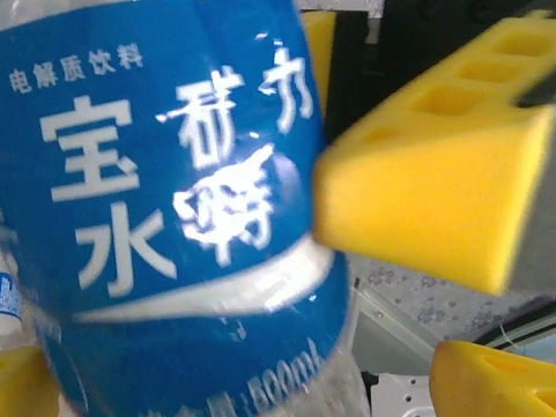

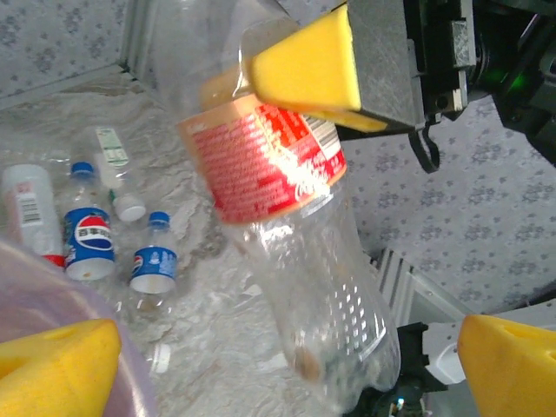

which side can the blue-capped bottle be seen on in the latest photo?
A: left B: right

A

